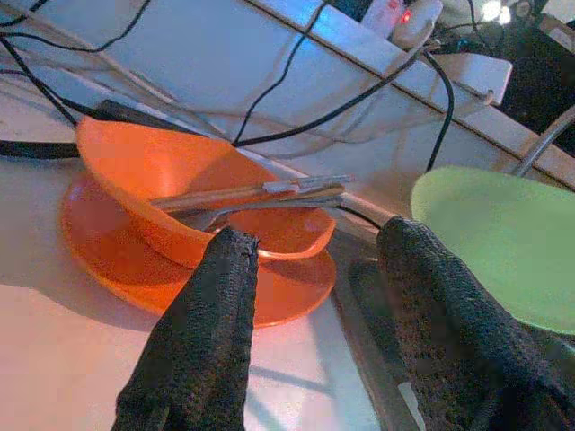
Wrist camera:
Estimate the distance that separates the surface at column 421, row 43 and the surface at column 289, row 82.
Around 16.8 centimeters, point to point.
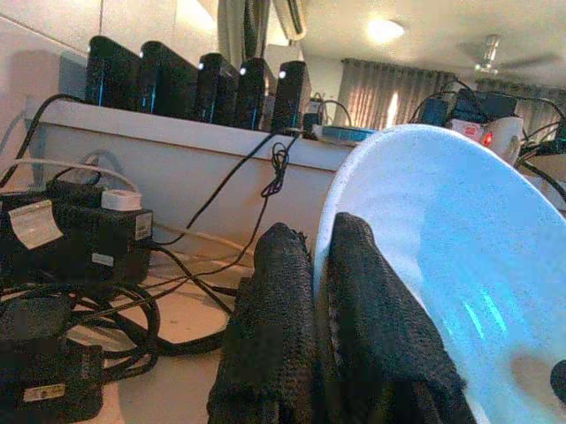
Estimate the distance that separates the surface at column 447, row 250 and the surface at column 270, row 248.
Around 12.3 centimeters, point to point.
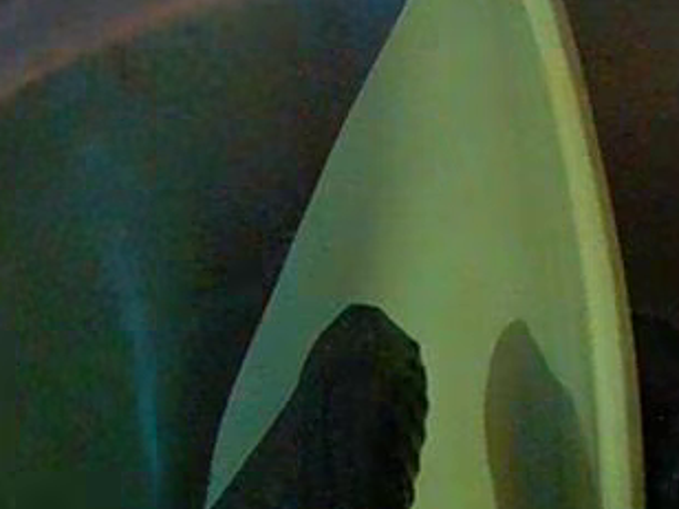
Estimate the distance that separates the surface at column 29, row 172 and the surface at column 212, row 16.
Around 6.2 centimeters, point to point.
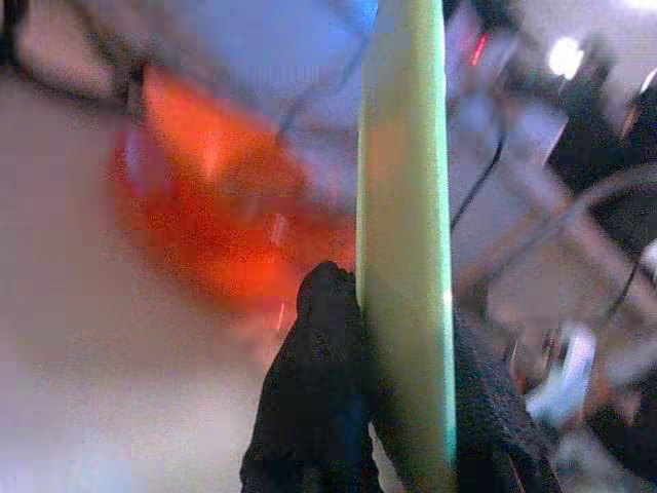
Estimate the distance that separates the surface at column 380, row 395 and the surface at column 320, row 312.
Around 1.7 centimeters, point to point.
